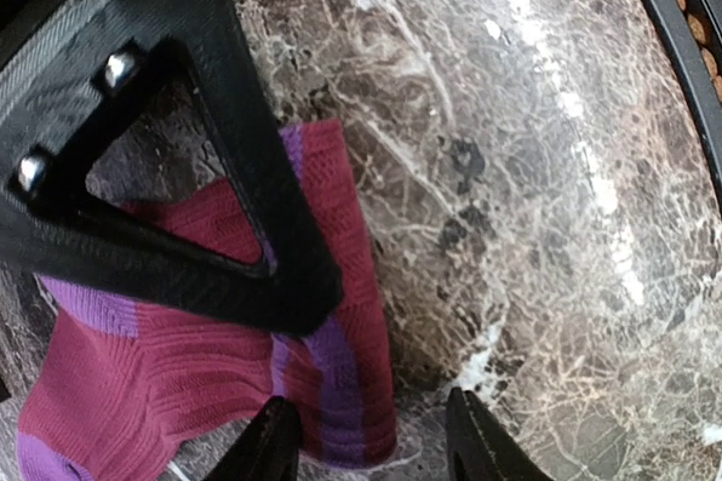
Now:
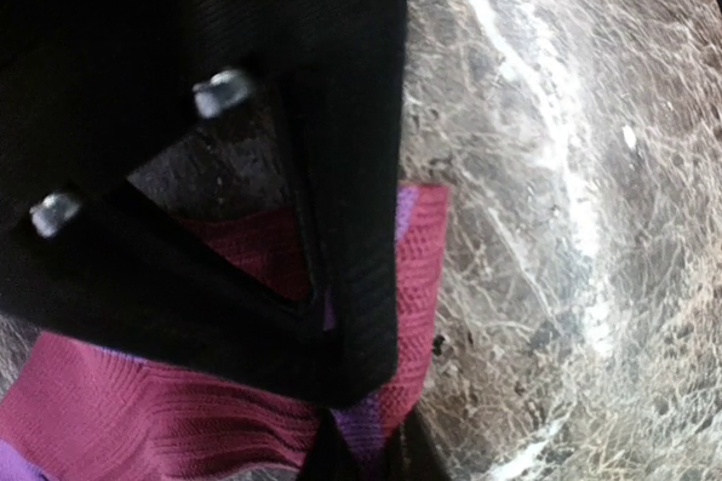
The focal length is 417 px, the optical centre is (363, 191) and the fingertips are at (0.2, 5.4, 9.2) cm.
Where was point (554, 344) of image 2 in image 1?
[465, 242]
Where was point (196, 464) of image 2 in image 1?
[184, 419]
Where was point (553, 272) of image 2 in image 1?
[443, 169]
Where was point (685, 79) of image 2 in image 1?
out of view
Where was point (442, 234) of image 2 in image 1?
[343, 155]
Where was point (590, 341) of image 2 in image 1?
[504, 234]
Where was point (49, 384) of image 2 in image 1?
[65, 374]
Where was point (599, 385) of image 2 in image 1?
[528, 282]
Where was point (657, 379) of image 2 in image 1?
[596, 270]
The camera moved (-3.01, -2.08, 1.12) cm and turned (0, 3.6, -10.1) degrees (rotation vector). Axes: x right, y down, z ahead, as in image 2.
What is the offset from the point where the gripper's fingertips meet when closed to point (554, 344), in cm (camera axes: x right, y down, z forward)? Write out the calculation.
In image 1: (465, 242)
Lens distortion: too large to triangulate
Depth by eye ≈ 8.9 cm
Right of the camera ≈ 4.6 cm
Down from the camera ≈ 3.7 cm
Offset = (right, down, depth) − fingertips = (4.6, 3.7, 8.9) − (0.2, 5.4, 9.2) = (4.4, -1.7, -0.3) cm
Between the fingers? maybe
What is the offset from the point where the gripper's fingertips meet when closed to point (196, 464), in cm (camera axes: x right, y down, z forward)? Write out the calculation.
In image 1: (184, 419)
Lens distortion: too large to triangulate
Depth by eye ≈ 10.3 cm
Right of the camera ≈ -5.2 cm
Down from the camera ≈ 8.5 cm
Offset = (right, down, depth) − fingertips = (-5.2, 8.5, 10.3) − (0.2, 5.4, 9.2) = (-5.4, 3.1, 1.1) cm
Between the fingers? no
